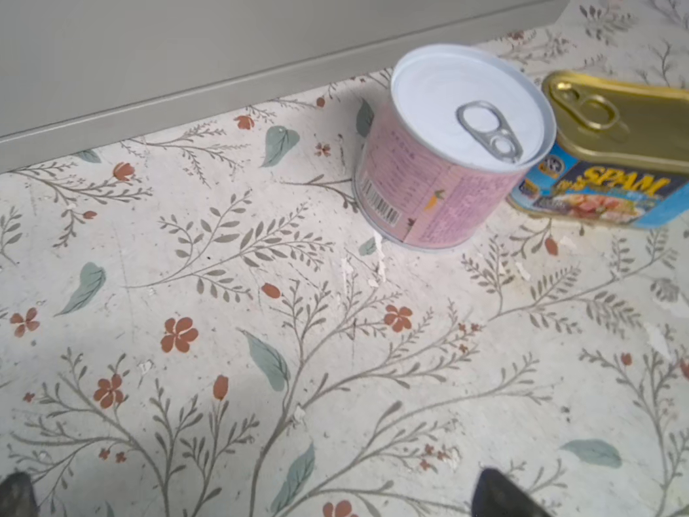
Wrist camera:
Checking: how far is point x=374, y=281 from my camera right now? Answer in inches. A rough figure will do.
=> 9 inches
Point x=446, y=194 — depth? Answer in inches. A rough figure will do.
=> 8 inches
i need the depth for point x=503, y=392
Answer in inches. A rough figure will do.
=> 9 inches
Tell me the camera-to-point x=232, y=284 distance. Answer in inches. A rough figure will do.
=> 8 inches
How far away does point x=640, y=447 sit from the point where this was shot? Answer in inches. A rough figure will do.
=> 9 inches
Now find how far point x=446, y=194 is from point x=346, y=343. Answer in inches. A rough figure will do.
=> 3 inches
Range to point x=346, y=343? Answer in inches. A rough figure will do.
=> 8 inches
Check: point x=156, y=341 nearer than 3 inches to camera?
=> nope
